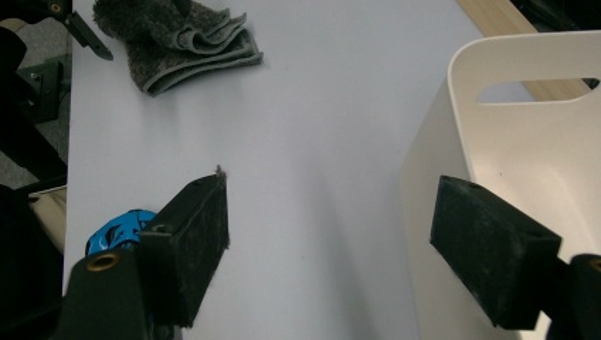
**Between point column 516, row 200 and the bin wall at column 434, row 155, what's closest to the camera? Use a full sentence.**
In the comparison between point column 516, row 200 and the bin wall at column 434, row 155, the closer to the camera is the bin wall at column 434, row 155.

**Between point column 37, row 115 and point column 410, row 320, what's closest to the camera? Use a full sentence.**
In the comparison between point column 37, row 115 and point column 410, row 320, the closer to the camera is point column 410, row 320.

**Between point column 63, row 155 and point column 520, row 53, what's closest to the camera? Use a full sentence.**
In the comparison between point column 63, row 155 and point column 520, row 53, the closer to the camera is point column 520, row 53.

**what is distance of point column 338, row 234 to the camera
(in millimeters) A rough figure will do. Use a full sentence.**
The distance from the camera to point column 338, row 234 is 281 millimeters.

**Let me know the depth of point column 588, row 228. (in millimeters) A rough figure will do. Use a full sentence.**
In this image, the depth of point column 588, row 228 is roughly 271 millimeters.

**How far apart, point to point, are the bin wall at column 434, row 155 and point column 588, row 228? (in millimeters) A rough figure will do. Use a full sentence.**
The distance separating the bin wall at column 434, row 155 and point column 588, row 228 is roughly 196 millimeters.

